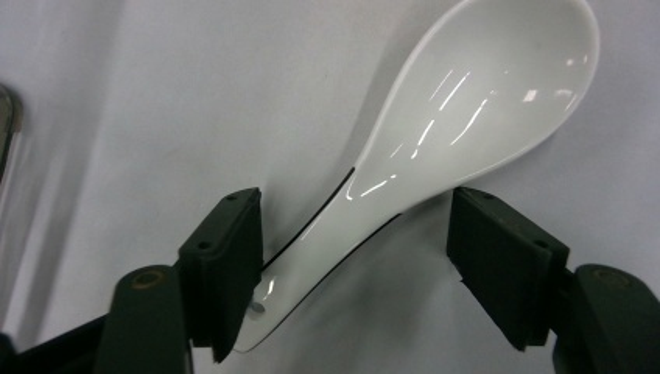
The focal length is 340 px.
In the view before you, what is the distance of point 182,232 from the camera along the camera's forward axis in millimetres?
110

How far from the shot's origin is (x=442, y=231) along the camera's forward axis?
105 millimetres

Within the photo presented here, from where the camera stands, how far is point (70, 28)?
11.1 centimetres

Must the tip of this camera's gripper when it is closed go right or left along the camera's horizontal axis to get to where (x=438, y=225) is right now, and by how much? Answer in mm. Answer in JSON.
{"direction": "right", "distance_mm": 24}

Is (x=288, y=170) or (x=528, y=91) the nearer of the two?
(x=528, y=91)

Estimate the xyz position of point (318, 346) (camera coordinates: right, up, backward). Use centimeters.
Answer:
(-0.4, -5.1, -10.8)

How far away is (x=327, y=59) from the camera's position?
0.106 metres

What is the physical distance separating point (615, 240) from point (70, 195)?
0.573 ft

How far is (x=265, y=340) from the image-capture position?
109 millimetres

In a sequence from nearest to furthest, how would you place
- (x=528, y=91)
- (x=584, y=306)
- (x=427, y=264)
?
(x=584, y=306), (x=528, y=91), (x=427, y=264)

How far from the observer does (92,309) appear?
112mm

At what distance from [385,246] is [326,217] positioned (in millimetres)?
22

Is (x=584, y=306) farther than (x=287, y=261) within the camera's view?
No

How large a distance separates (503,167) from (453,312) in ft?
0.156

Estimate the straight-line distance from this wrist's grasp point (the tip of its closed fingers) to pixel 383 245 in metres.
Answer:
0.015

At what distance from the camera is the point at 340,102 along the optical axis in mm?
106

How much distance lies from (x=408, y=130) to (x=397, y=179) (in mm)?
15

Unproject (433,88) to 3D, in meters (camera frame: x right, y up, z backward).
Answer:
(0.028, 0.027, -0.091)

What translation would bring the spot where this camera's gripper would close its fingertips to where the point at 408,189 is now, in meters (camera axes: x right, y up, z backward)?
(0.013, 0.007, 0.016)

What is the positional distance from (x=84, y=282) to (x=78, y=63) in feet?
0.240

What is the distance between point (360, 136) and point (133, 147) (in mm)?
74

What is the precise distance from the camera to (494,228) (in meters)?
0.071

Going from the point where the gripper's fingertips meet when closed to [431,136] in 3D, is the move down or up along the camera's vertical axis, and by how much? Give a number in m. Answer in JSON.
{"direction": "up", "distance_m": 0.022}

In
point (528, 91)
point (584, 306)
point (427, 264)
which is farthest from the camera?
point (427, 264)

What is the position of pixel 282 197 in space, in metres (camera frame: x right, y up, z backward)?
(-0.015, -0.003, -0.108)

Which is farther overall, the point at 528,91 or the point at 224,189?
the point at 224,189

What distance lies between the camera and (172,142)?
0.110 meters
